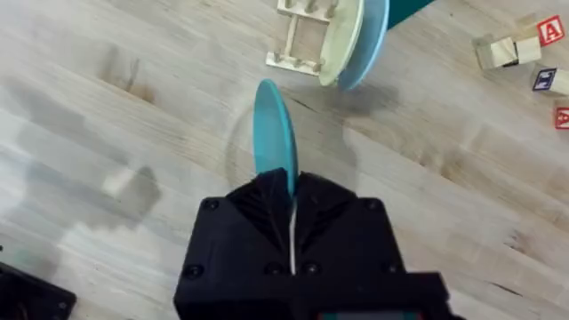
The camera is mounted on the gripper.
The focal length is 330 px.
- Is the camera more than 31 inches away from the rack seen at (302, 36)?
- No
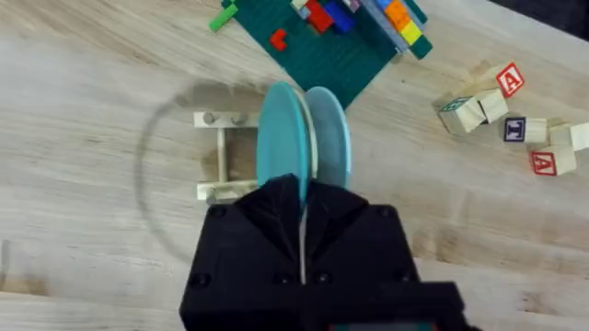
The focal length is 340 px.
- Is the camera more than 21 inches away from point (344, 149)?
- No
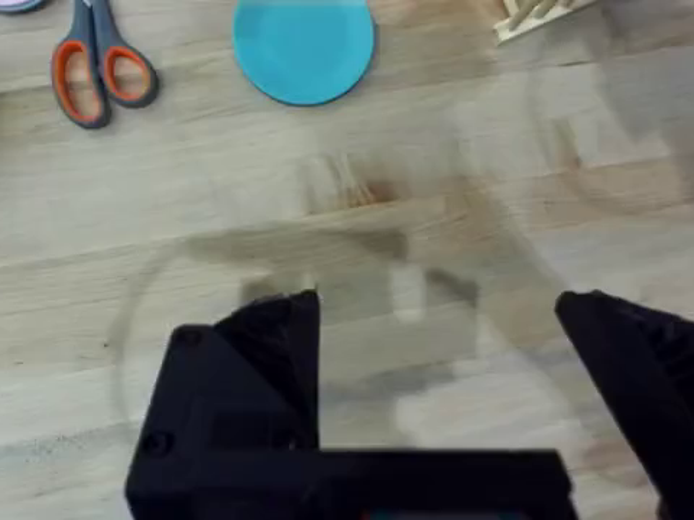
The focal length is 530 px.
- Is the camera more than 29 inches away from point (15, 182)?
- No
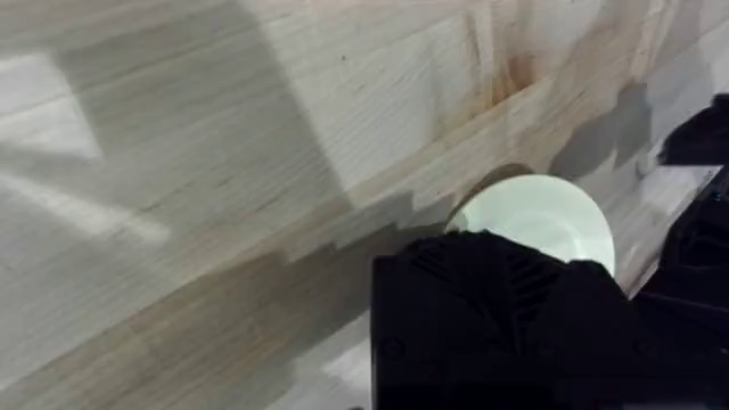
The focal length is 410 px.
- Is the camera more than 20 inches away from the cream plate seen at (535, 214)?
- No
